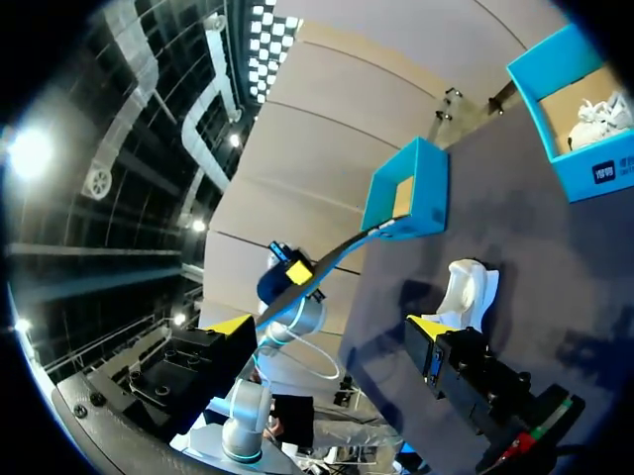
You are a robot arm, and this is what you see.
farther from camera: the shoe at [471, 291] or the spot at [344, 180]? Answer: The spot at [344, 180].
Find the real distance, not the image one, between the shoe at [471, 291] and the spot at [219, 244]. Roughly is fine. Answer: ~185 centimetres.
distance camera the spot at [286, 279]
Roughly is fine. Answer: ~36 centimetres.
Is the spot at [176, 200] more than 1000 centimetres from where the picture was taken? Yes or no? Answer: No.
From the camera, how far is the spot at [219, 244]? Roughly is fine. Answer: ~168 centimetres.
